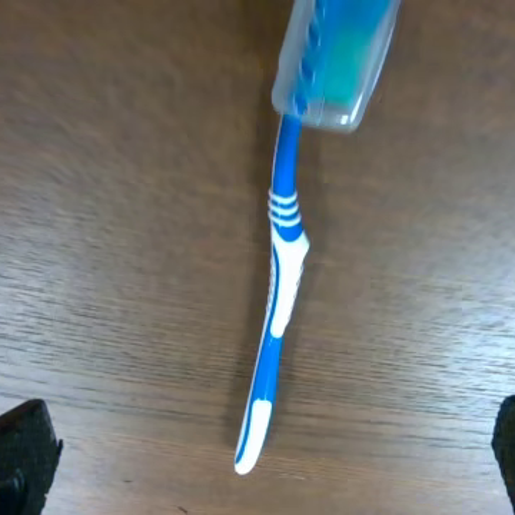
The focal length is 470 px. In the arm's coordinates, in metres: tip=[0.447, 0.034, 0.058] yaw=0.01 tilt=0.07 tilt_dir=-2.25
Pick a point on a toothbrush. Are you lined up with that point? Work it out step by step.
Toothbrush: pixel (341, 29)
Spot straight below the gripper: (285, 280)
Error right in the picture: about 0.011 m
Error up in the picture: about 0.070 m
Picture right, in the arm's axes = (cos(yaw), sin(yaw)) = (cos(0.01), sin(0.01)) = (1.000, 0.010)
Picture up, in the arm's axes = (-sin(yaw), cos(yaw)) = (-0.010, 1.000)
Move = error right * picture right + error up * picture up = 0.011 * (1.000, 0.010) + 0.070 * (-0.010, 1.000) = (0.010, 0.070) m
Target = tip + move = (0.447, 0.034) + (0.010, 0.070) = (0.457, 0.104) m
Distance to move = sqrt(0.010^2 + 0.070^2) = 0.071 m
Lined up (within 0.02 m)? 0.071 >= 0.02, so no
